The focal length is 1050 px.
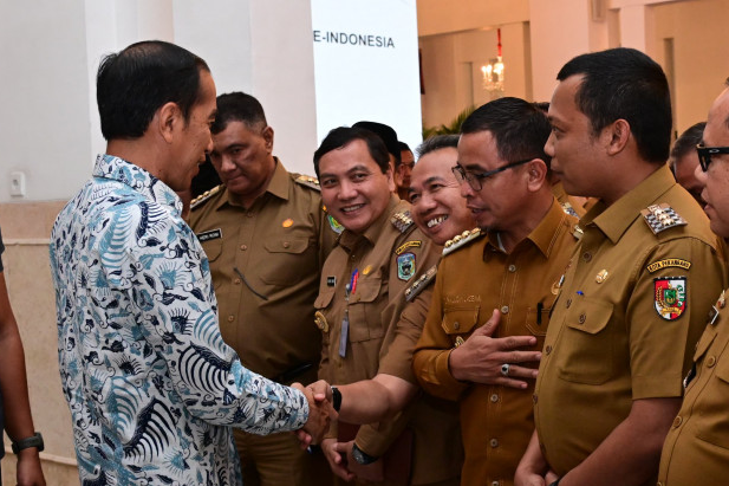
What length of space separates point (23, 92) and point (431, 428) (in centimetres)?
232

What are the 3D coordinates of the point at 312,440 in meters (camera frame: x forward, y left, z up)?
(2.53, 0.12, -0.47)

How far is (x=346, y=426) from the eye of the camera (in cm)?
297

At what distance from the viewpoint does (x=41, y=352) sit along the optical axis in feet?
13.6

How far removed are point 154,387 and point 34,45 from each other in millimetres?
2355

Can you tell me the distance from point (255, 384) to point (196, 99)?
2.06 ft

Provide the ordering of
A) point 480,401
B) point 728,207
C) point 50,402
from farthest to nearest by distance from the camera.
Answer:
point 50,402, point 480,401, point 728,207

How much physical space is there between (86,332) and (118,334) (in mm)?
91

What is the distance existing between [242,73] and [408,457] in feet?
5.13

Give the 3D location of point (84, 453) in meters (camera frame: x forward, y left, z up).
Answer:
(2.25, 0.59, -0.44)

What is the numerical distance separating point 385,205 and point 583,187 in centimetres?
98

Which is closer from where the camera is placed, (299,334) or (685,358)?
(685,358)

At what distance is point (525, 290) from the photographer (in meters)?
2.53

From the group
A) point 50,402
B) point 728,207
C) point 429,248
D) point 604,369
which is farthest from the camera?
point 50,402

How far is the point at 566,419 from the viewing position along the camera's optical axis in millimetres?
2144

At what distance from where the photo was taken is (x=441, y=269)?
2.75 metres

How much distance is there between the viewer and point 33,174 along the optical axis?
13.6 ft

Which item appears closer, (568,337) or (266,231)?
(568,337)

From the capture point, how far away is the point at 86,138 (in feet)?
12.9

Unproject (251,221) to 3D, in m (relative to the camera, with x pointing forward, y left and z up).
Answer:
(3.45, 0.37, 0.07)

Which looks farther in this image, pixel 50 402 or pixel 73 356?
pixel 50 402

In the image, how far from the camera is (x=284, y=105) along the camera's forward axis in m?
3.79

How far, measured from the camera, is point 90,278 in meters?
2.15
